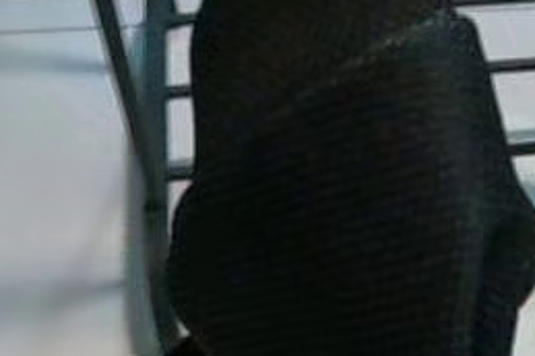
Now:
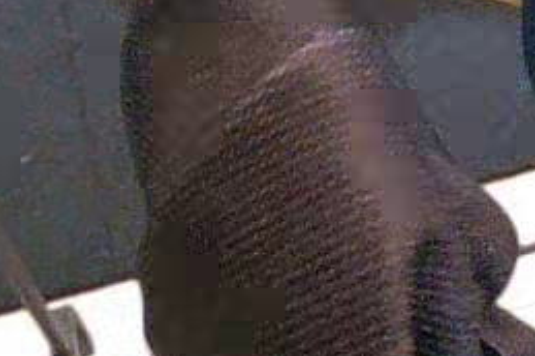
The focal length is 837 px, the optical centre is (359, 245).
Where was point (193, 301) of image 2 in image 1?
on the gripper
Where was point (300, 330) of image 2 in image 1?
on the gripper
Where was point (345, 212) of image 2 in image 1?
moved
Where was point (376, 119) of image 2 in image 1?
on the gripper
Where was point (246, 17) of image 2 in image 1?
on the gripper
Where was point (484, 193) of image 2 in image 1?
on the gripper
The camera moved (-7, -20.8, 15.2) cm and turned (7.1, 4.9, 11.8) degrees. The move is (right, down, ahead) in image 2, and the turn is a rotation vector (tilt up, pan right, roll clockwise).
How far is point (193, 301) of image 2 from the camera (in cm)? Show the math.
Match in image 1: it moves with the camera, so can't triangulate
Depth ≈ 7.6 cm
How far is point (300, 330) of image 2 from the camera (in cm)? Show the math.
Match in image 1: it moves with the camera, so can't triangulate
Depth ≈ 6.8 cm
